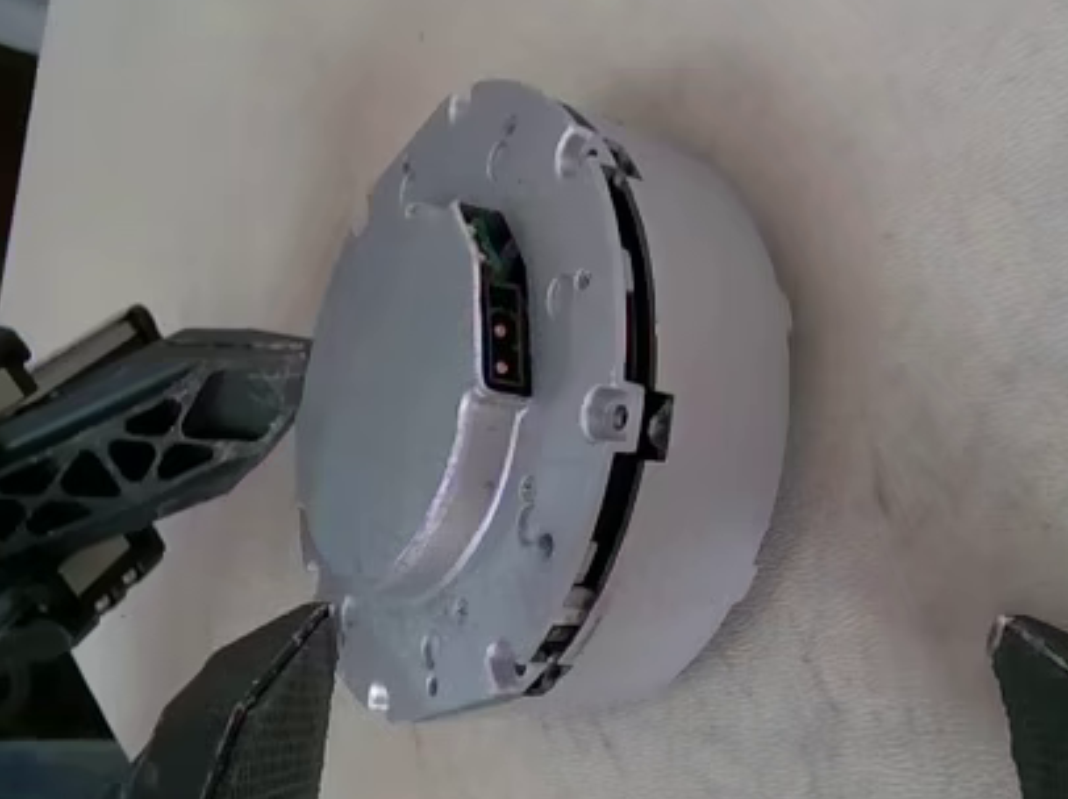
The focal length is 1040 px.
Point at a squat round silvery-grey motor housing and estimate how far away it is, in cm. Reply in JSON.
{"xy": [545, 416], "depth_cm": 11.8}
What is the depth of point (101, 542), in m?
0.189
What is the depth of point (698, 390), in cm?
11.7
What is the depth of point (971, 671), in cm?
10.9
